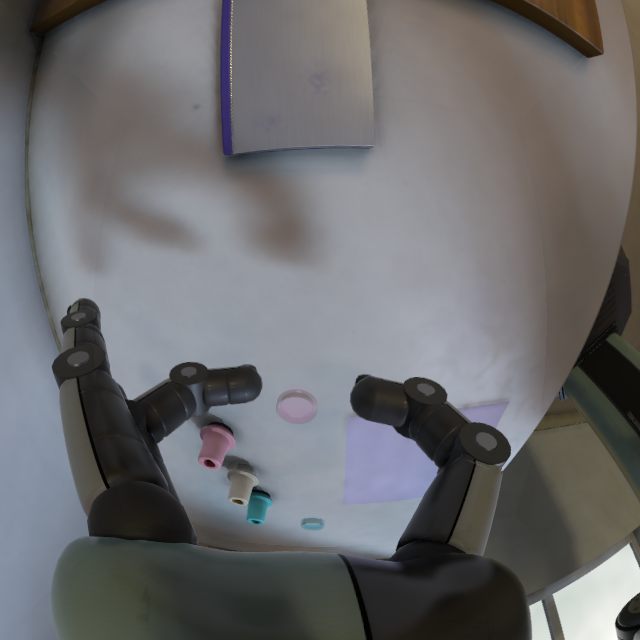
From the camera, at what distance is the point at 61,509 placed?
6.53 inches

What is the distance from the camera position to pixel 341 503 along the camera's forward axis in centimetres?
29.5

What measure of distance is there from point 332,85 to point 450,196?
8.8 centimetres

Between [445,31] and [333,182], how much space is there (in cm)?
12.2

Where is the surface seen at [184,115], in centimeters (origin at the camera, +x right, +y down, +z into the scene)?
(-7.7, -11.6, 12.2)

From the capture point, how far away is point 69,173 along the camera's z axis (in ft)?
0.428

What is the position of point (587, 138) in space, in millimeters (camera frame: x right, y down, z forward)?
(189, -129, 111)

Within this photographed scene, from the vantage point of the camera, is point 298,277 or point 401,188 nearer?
point 401,188

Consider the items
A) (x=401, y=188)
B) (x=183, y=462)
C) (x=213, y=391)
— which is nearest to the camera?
(x=213, y=391)

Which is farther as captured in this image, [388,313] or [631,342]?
[631,342]

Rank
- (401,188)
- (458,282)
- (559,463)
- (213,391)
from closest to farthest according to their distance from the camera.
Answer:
1. (213,391)
2. (401,188)
3. (458,282)
4. (559,463)

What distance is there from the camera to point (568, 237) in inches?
5.80

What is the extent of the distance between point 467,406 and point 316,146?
0.738 ft

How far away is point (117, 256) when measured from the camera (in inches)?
6.35

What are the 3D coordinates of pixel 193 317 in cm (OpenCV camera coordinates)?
(-8.5, -0.2, 18.2)

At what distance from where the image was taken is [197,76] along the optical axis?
111 millimetres

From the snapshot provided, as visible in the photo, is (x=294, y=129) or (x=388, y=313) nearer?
(x=294, y=129)

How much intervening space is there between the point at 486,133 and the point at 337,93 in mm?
89

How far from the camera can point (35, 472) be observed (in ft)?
0.477

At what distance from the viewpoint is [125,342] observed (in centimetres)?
19.4

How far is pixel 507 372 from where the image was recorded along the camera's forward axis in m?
0.201

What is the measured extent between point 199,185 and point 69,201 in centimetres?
11.2

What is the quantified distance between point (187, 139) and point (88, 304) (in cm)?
10.5
